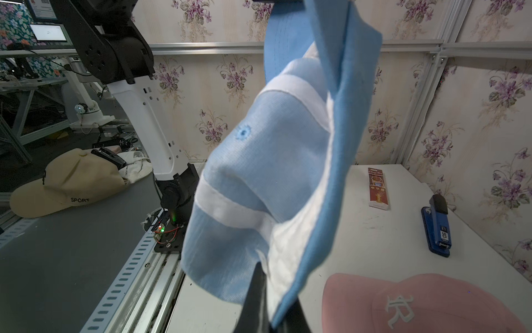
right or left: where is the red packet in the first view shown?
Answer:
right
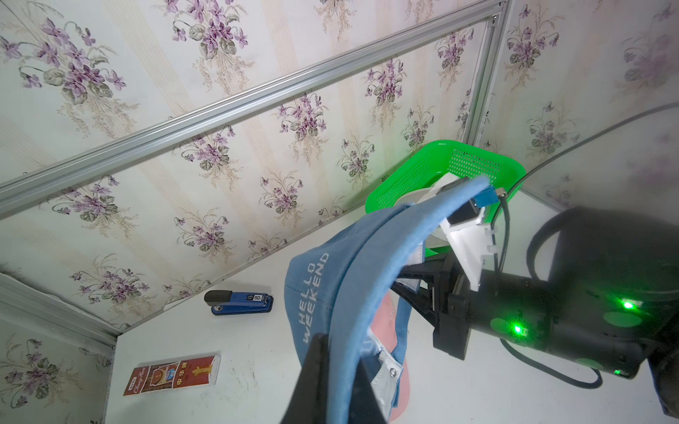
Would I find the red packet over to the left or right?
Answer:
left
